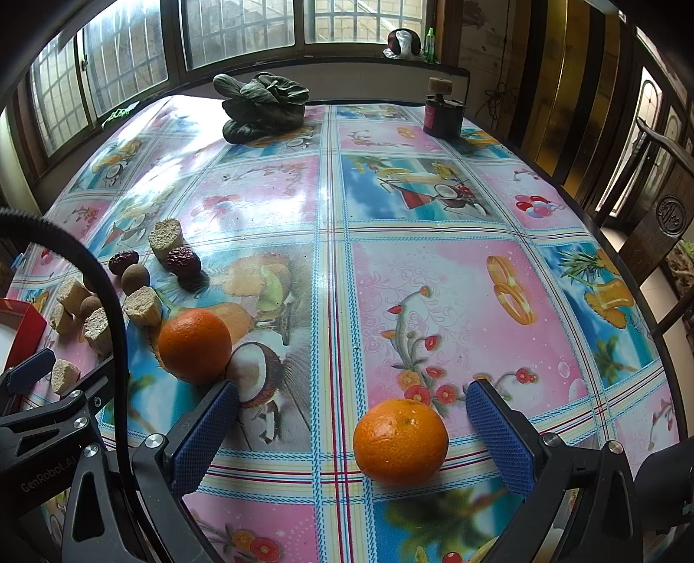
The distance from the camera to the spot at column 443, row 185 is 21.7 cm.
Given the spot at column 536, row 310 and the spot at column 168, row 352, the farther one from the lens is the spot at column 536, row 310.
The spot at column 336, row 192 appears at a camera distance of 20.5 cm.
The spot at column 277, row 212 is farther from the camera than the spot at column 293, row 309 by 5.0 cm.
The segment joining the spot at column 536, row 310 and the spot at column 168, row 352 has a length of 19.8 cm.
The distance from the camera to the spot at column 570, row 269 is 15.7 cm.
